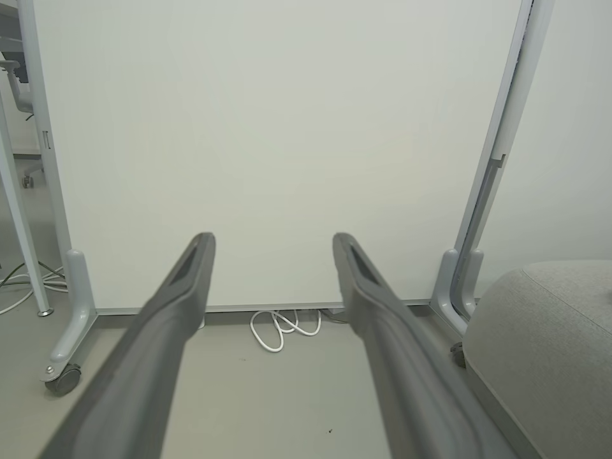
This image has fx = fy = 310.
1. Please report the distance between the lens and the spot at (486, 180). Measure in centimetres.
82.6 centimetres
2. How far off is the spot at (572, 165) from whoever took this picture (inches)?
33.2 inches
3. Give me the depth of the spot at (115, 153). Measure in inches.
24.5 inches
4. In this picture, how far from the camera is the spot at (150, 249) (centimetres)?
72.4 centimetres
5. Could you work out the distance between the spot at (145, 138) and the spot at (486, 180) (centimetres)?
82.5 centimetres
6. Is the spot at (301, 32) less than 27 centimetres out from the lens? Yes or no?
no
